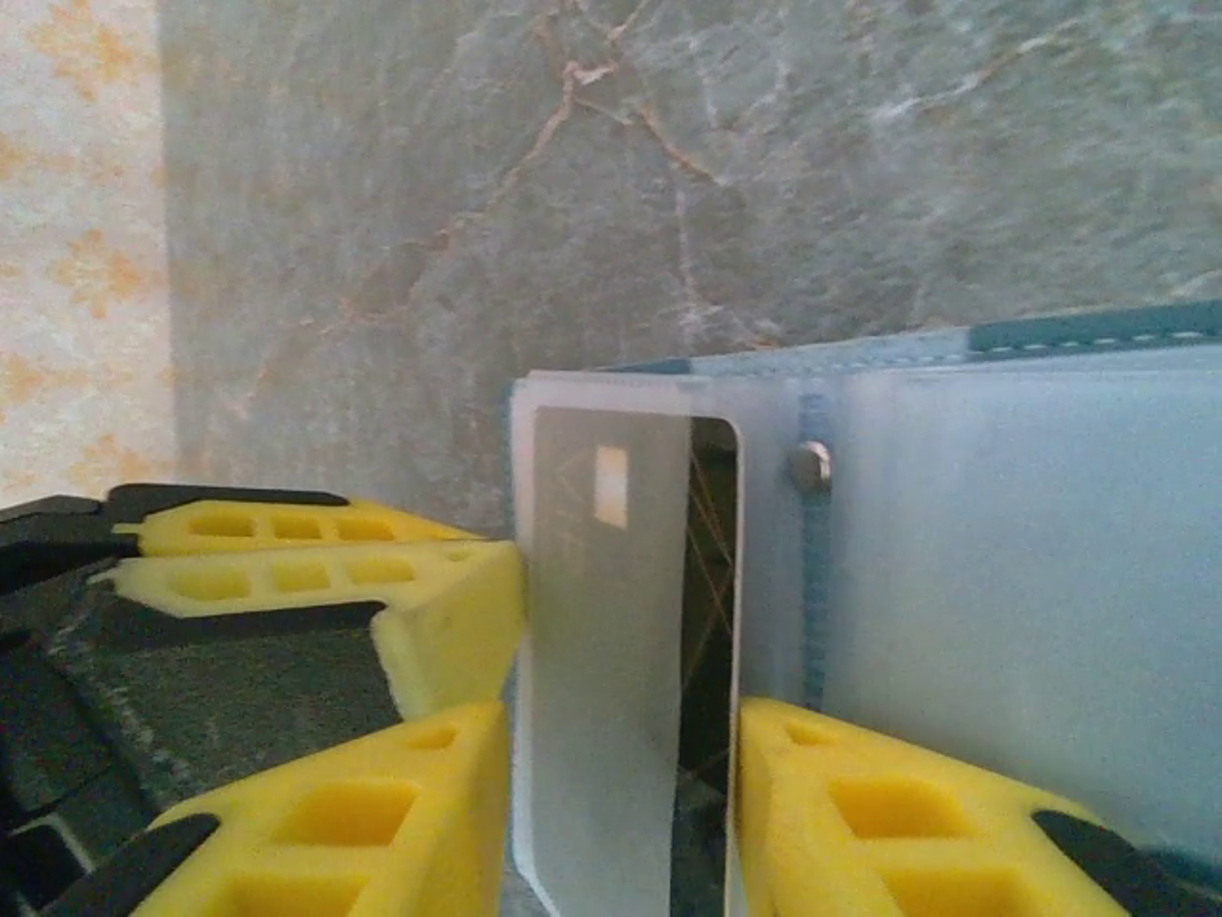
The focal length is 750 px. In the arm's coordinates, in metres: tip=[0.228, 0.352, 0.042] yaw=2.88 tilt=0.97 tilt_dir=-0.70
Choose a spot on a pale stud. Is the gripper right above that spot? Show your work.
Pale stud: pixel (814, 459)
Spot straight below the gripper: (677, 713)
Error right in the picture ≈ 0.015 m
Error up in the picture ≈ 0.034 m
Picture right, in the arm's axes = (cos(yaw), sin(yaw)) = (cos(2.88), sin(2.88)) = (-0.966, 0.259)
Picture up, in the arm's axes = (-sin(yaw), cos(yaw)) = (-0.259, -0.966)
Move = error right × picture right + error up × picture up = 0.015 × (-0.966, 0.259) + 0.034 × (-0.259, -0.966) = (-0.023, -0.029) m
Goal = tip + move = (0.228, 0.352) + (-0.023, -0.029) = (0.205, 0.323) m
Distance to move = √((-0.023)² + (-0.029)²) = 0.037 m
Lined up (within 0.02 m)? 0.037 ≥ 0.02, so no
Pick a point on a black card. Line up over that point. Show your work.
Black card: pixel (611, 650)
Spot straight below the gripper: (677, 713)
Error right in the picture ≈ -0.016 m
Error up in the picture ≈ 0.004 m
Picture right, in the arm's axes = (cos(yaw), sin(yaw)) = (cos(2.88), sin(2.88)) = (-0.966, 0.259)
Picture up, in the arm's axes = (-sin(yaw), cos(yaw)) = (-0.259, -0.966)
Move = error right × picture right + error up × picture up = -0.016 × (-0.966, 0.259) + 0.004 × (-0.259, -0.966) = (0.014, -0.008) m
Goal = tip + move = (0.228, 0.352) + (0.014, -0.008) = (0.242, 0.344) m
Distance to move = √(0.014² + (-0.008)²) = 0.016 m
Lined up already (within 0.02 m)? 0.016 < 0.02, so yes
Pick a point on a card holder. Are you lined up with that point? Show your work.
Card holder: pixel (993, 574)
Spot straight below the gripper: (677, 713)
Error right in the picture ≈ 0.036 m
Error up in the picture ≈ 0.024 m
Picture right, in the arm's axes = (cos(yaw), sin(yaw)) = (cos(2.88), sin(2.88)) = (-0.966, 0.259)
Picture up, in the arm's axes = (-sin(yaw), cos(yaw)) = (-0.259, -0.966)
Move = error right × picture right + error up × picture up = 0.036 × (-0.966, 0.259) + 0.024 × (-0.259, -0.966) = (-0.041, -0.014) m
Goal = tip + move = (0.228, 0.352) + (-0.041, -0.014) = (0.187, 0.338) m
Distance to move = √((-0.041)² + (-0.014)²) = 0.043 m
Lined up (within 0.02 m)? 0.043 ≥ 0.02, so no
